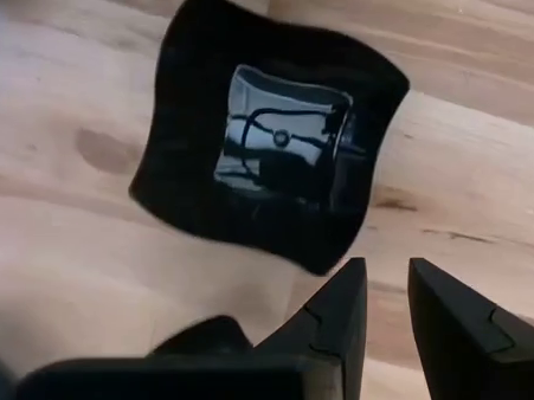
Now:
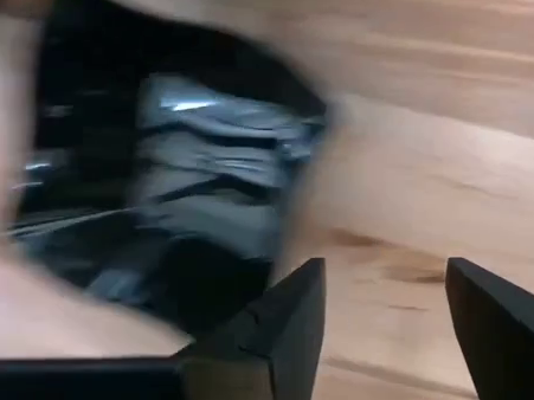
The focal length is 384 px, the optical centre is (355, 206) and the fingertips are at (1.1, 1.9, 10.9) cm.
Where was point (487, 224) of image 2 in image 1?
[424, 163]
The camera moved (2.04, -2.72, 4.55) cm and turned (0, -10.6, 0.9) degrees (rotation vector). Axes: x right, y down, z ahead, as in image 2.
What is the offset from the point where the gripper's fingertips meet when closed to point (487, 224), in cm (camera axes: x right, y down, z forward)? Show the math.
In image 1: (424, 163)
Lens distortion: small
Corrected for the turn = (424, 163) rotated by (0, 10.6, -0.9) degrees = (500, 159)
Disparity in y = 159 − 224 = -65 px
Pixels from centre = 159 − 206 = -47 px
Depth = (focal length × move down − pixels from centre × move ahead) / disparity = (384 × (-2.72) − (-47) × 4.55) / (-65) = (-1044.48 − (-213.85)) / (-65) = -830.63 / (-65) = 12.8 cm
Right of the camera = (x − centre x) × depth / focal length = (487 − 355) × 12.8 / 384 = 4.4 cm
Down from the camera = (y − centre y) × depth / focal length = (224 − 206) × 12.8 / 384 = 0.6 cm
Offset = (right, down, depth) − fingertips = (4.4, 0.6, 12.8) − (1.1, 1.9, 10.9) = (3.3, -1.3, 1.9) cm
Between the fingers? no
